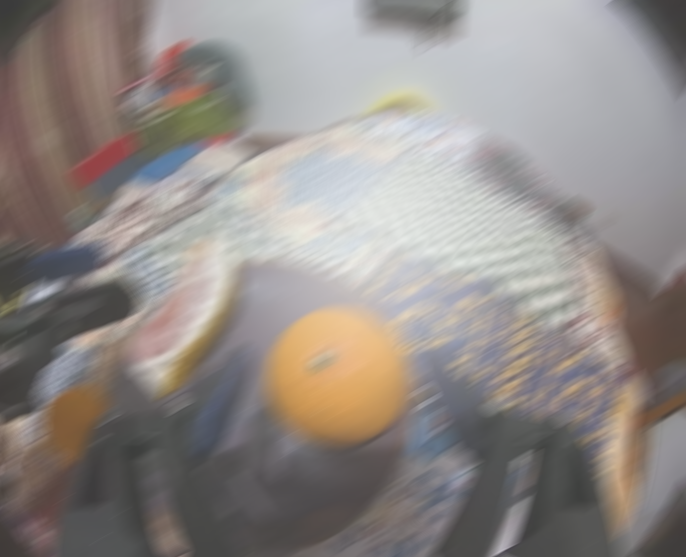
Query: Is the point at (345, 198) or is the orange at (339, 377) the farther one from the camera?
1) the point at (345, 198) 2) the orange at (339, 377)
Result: 1) the point at (345, 198)
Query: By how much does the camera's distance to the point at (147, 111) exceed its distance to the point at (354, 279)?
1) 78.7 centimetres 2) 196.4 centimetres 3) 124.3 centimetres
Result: 1) 78.7 centimetres
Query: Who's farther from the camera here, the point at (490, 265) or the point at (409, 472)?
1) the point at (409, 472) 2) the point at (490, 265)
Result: 2) the point at (490, 265)
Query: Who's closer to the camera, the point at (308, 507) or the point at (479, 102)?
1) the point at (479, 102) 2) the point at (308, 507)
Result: 2) the point at (308, 507)
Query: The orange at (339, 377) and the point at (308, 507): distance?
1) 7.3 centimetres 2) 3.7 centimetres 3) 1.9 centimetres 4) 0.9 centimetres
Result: 1) 7.3 centimetres
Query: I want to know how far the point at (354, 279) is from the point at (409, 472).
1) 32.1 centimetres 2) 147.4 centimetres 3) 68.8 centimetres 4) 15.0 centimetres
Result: 4) 15.0 centimetres
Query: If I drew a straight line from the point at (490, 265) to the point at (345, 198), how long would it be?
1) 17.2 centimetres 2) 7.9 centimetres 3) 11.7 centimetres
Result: 1) 17.2 centimetres
